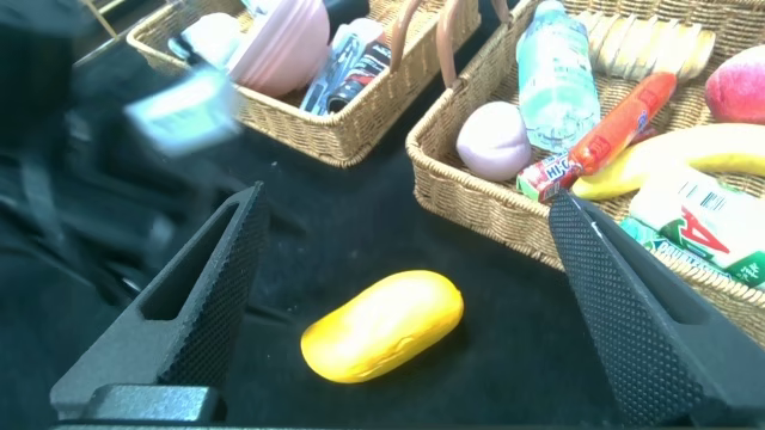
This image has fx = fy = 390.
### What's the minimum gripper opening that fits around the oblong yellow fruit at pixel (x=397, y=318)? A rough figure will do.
Roughly 56 mm.

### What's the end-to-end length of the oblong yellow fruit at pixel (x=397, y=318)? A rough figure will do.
Roughly 113 mm.

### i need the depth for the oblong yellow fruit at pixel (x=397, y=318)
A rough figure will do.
Roughly 264 mm.

